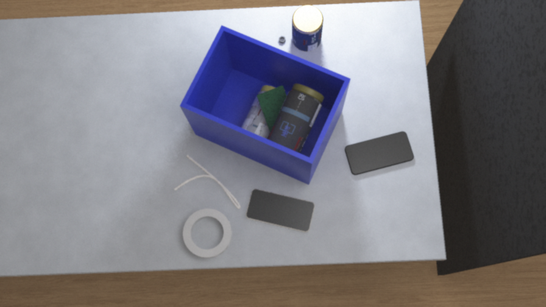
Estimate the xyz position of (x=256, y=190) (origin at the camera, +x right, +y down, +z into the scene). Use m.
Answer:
(-0.039, 0.088, 1.437)

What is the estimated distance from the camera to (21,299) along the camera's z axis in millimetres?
2001

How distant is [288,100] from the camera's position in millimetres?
1312

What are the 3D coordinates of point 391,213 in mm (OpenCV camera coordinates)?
(276, 140, 1424)

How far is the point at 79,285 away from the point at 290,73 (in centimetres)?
111.1

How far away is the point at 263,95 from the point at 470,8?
57.9 centimetres

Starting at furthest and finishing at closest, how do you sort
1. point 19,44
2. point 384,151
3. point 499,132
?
point 19,44 → point 384,151 → point 499,132

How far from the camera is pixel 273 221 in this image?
1.419 m

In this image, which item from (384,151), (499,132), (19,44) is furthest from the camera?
(19,44)

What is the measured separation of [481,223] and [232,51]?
741 millimetres

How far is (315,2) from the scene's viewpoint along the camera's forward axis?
2.232 m

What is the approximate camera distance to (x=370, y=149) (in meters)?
1.454

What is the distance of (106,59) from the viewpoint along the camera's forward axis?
5.048 feet

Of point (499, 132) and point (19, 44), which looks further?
point (19, 44)

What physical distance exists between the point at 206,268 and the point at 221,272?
0.611 meters

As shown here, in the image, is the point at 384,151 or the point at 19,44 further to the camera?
the point at 19,44

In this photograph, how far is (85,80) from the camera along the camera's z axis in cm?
152.7

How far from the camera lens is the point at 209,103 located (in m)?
1.452

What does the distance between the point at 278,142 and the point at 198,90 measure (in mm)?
206

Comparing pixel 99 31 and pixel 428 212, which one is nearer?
pixel 428 212

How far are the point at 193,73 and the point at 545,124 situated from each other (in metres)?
0.818

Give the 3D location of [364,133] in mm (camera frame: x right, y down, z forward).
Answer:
(219, -48, 1473)

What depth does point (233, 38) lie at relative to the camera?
1.328 metres
